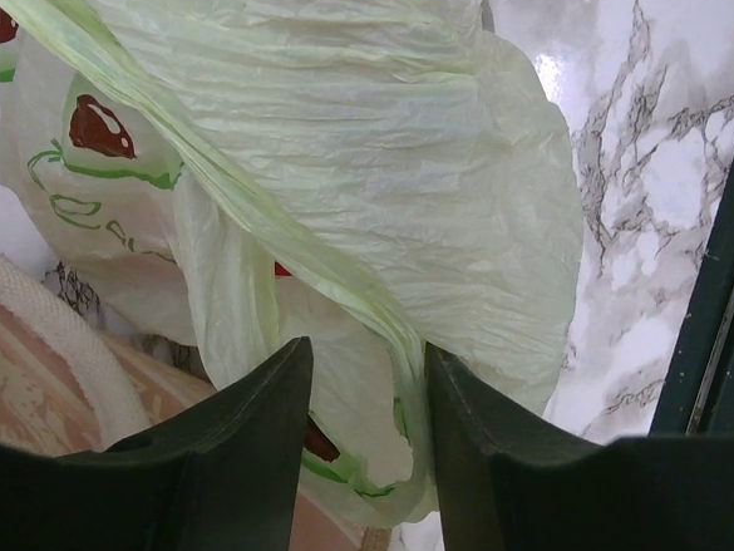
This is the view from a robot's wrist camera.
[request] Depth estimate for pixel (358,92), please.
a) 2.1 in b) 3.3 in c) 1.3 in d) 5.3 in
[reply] d
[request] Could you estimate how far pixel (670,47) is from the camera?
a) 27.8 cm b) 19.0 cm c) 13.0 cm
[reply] a
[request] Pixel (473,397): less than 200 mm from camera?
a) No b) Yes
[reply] b
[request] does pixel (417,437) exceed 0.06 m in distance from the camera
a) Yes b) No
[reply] a
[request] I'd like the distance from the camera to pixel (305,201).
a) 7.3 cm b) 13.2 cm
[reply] b
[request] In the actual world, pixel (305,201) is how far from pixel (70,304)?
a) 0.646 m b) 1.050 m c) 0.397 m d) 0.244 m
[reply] d
